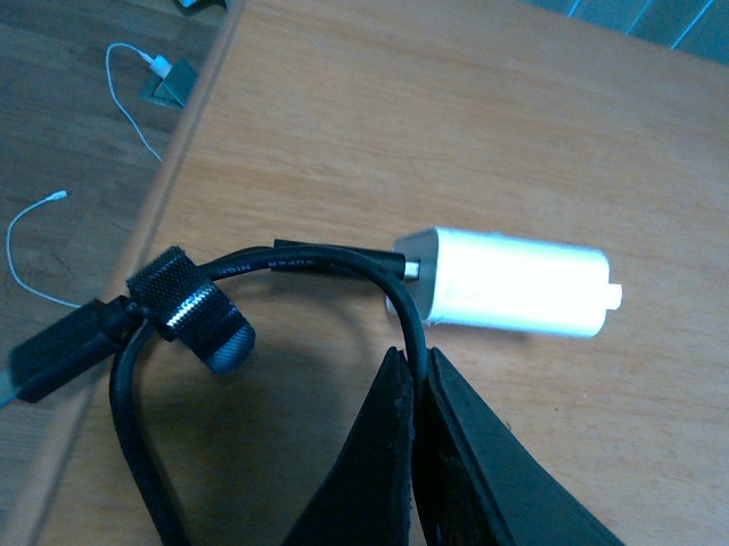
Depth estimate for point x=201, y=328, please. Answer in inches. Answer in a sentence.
In camera coordinates, point x=201, y=328 has a depth of 4.2 in.
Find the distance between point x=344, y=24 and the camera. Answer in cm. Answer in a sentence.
The range from the camera to point x=344, y=24 is 26.7 cm.
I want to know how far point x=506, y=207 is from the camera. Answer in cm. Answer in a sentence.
The camera is separated from point x=506, y=207 by 20.1 cm.
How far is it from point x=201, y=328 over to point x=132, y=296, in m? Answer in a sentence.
The distance of point x=201, y=328 from point x=132, y=296 is about 0.019 m.
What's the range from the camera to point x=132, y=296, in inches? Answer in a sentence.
From where the picture was taken, point x=132, y=296 is about 4.3 in away.
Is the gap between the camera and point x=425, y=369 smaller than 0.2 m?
yes
